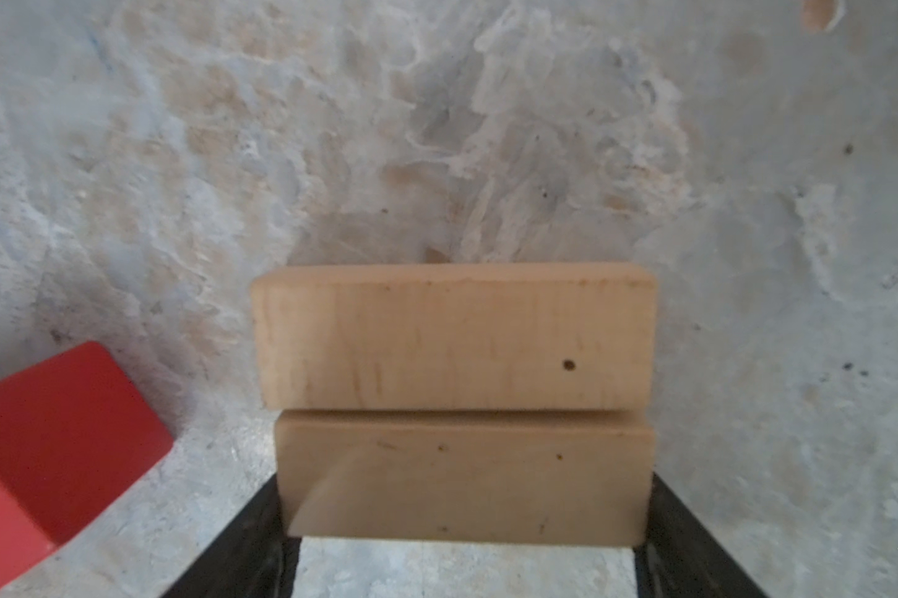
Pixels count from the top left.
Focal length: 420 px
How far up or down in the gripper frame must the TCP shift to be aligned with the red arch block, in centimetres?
up by 2.6 cm
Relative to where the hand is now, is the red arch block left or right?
left
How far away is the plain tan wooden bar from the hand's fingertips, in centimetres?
1.7 cm
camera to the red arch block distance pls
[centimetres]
7.3 cm
